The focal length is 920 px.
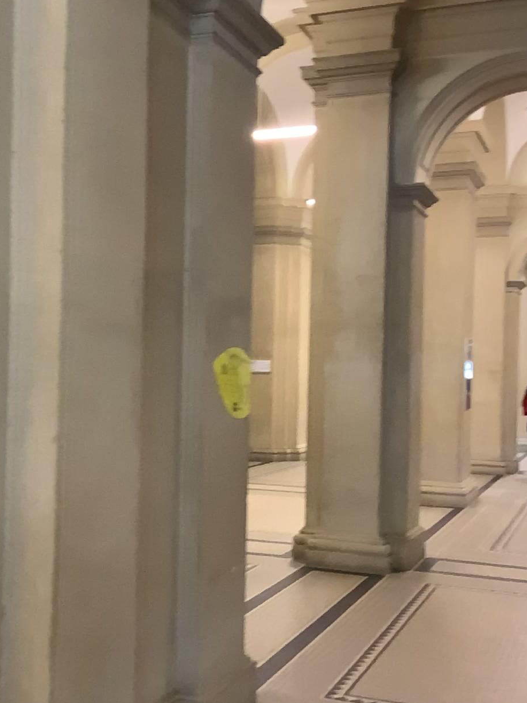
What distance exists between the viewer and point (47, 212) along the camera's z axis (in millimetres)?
2855

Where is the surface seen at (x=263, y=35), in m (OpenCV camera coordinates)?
(0.00, -1.45, 4.23)

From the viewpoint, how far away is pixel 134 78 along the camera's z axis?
3313 millimetres

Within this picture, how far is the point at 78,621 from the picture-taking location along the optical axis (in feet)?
9.64

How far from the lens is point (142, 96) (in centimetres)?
347

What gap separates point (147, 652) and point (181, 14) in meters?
2.56

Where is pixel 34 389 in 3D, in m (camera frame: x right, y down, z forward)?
(-0.71, 0.12, 2.86)

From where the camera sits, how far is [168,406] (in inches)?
148

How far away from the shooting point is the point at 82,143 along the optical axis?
2929mm

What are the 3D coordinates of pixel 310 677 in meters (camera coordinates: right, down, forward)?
(0.24, 1.67, 4.68)

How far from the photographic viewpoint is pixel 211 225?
3935mm

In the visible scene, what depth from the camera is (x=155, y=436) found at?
370 cm

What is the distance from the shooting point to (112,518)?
3.20m
